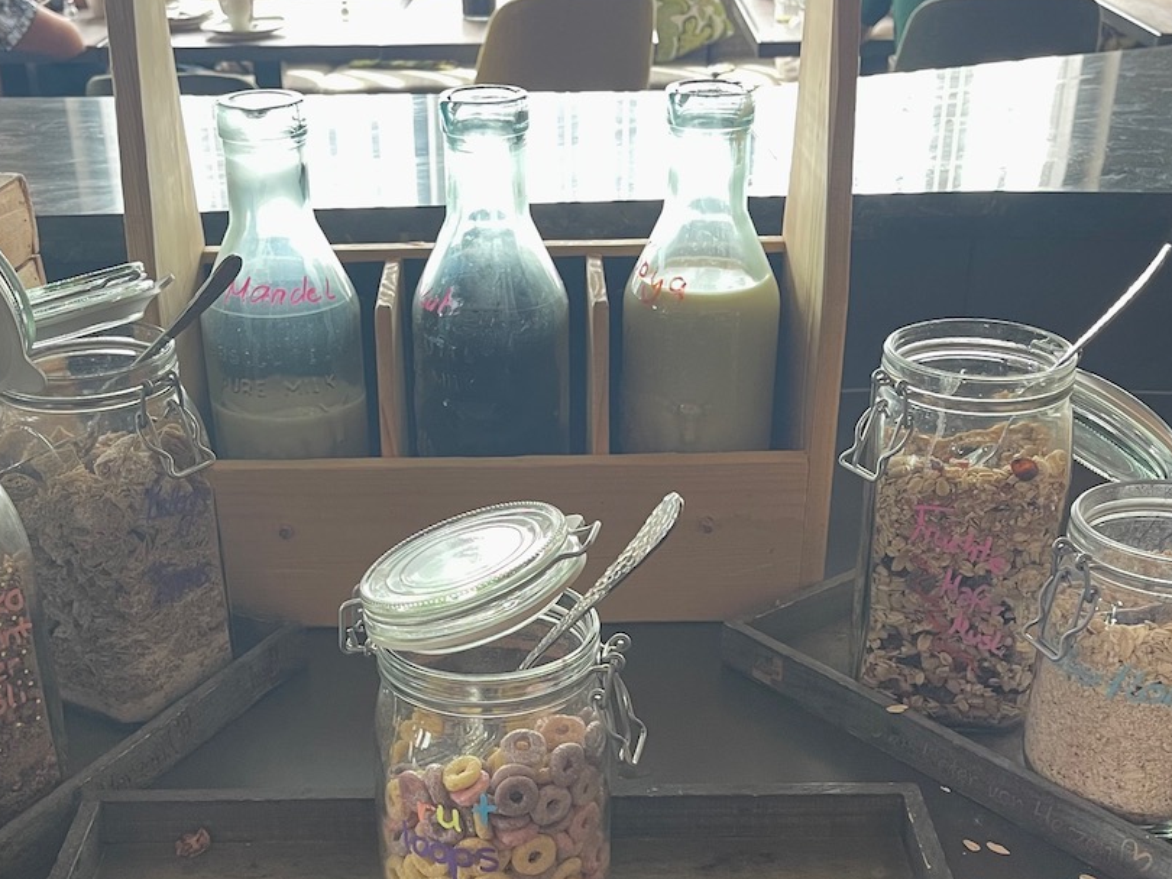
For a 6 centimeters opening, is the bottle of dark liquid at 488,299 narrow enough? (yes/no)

no

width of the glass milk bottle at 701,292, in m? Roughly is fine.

0.08 meters

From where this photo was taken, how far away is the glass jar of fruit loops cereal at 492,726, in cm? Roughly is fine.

91 centimeters

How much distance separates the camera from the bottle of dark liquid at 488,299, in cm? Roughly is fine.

114 centimeters

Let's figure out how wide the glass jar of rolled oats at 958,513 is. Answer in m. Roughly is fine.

0.09 meters

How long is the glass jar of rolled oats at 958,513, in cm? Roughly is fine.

20 centimeters

